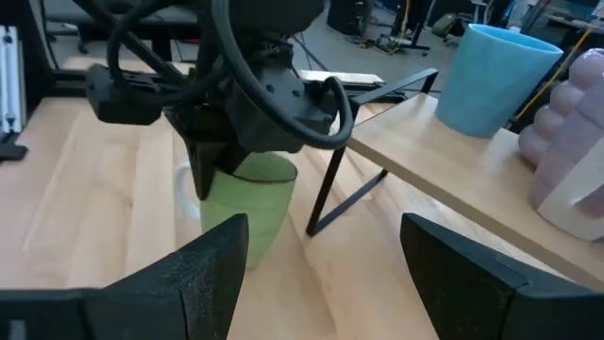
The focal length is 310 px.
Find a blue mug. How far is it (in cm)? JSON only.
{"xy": [504, 60], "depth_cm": 28.4}
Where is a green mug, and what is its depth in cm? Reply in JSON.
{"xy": [252, 192], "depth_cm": 25.4}
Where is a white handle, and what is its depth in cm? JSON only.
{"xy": [192, 208], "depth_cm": 37.4}
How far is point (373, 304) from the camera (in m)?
0.316
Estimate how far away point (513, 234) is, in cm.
22.3
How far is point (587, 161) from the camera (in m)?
0.198
